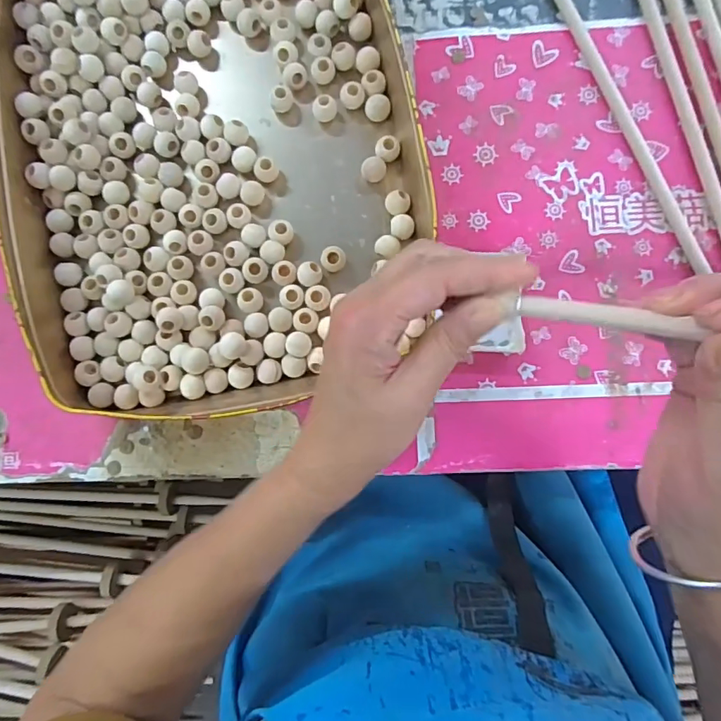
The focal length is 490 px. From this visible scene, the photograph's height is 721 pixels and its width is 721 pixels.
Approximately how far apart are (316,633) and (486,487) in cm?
17.6

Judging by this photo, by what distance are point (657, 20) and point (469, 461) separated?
1.252 feet

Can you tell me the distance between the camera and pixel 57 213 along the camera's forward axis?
1.162 feet

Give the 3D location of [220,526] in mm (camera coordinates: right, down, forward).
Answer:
(-79, 92, 274)

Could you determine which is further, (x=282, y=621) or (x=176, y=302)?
(x=282, y=621)

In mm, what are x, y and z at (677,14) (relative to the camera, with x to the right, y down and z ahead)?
(250, -276, 388)

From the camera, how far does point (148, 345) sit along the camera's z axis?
35.7 centimetres

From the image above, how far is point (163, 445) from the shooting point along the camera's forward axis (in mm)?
377

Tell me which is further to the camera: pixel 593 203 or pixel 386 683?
pixel 593 203

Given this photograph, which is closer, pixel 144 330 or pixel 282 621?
pixel 144 330

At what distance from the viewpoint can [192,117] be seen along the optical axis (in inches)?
14.24

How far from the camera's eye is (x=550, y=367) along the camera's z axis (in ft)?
1.276

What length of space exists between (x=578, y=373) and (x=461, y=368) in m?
0.088

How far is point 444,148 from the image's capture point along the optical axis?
1.281ft

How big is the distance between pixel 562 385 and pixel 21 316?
0.396 metres

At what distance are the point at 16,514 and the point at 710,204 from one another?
0.745 metres

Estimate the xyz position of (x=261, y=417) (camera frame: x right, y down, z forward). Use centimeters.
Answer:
(-8.0, 4.4, 38.2)

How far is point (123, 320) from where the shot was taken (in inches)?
13.84

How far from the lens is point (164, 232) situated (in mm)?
362

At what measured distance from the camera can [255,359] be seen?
358mm

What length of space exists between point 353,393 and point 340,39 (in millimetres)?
314
